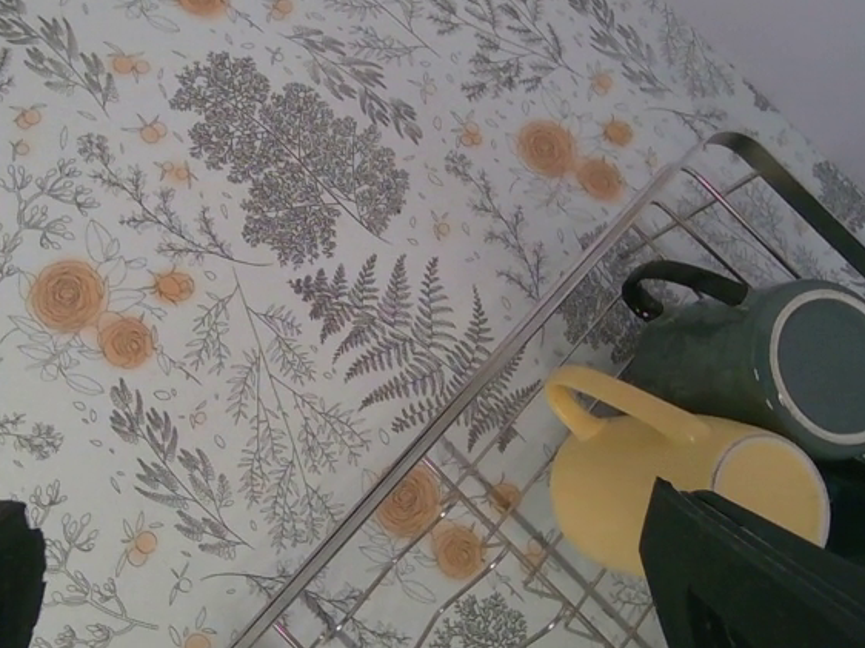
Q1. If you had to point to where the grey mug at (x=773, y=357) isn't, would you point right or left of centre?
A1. left

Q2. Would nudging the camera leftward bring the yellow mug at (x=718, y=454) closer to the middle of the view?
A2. no

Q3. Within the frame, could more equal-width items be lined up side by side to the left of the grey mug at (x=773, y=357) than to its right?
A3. yes

